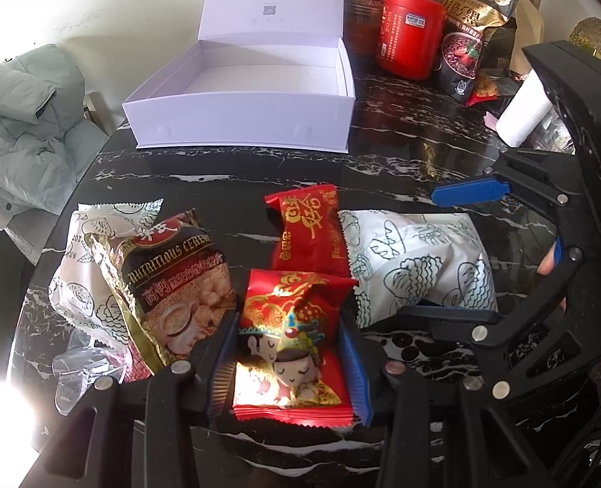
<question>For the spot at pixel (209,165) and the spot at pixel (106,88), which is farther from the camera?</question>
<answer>As for the spot at pixel (209,165) and the spot at pixel (106,88), the farther away is the spot at pixel (106,88).</answer>
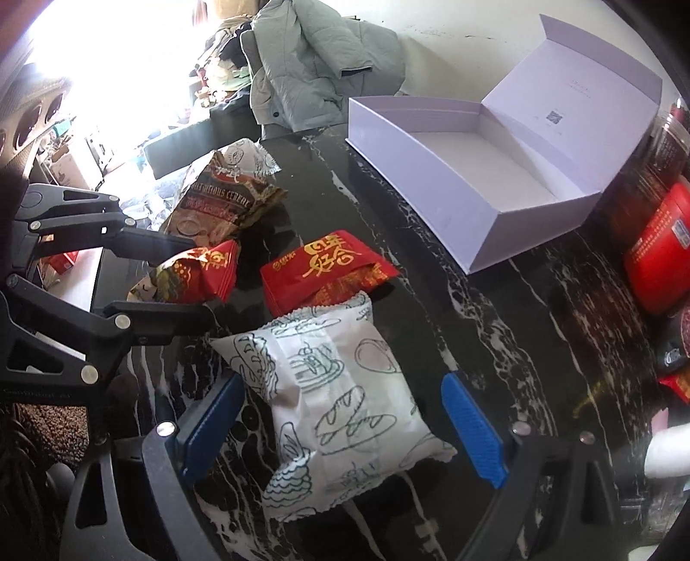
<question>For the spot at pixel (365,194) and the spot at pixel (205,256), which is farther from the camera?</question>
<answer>As for the spot at pixel (365,194) and the spot at pixel (205,256), the farther away is the spot at pixel (365,194).</answer>
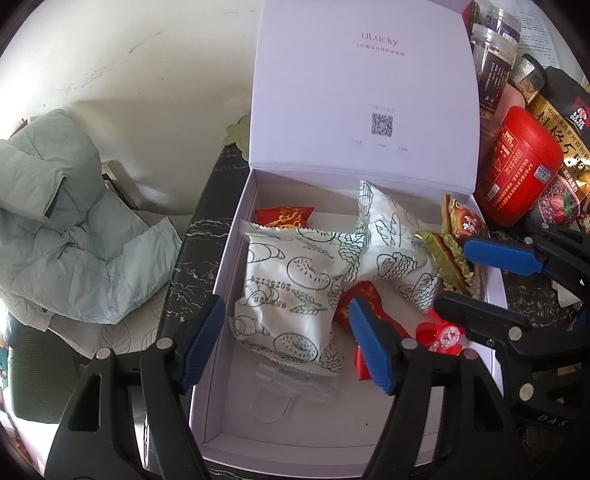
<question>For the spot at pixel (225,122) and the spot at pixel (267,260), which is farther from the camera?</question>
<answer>As for the spot at pixel (225,122) and the spot at pixel (267,260), the farther away is the spot at pixel (225,122).</answer>
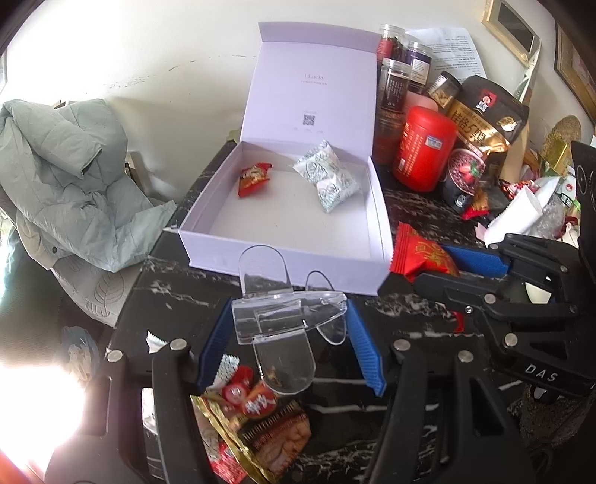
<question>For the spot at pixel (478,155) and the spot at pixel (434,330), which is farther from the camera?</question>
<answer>As for the spot at pixel (478,155) and the spot at pixel (434,330), the farther away is the spot at pixel (478,155).</answer>
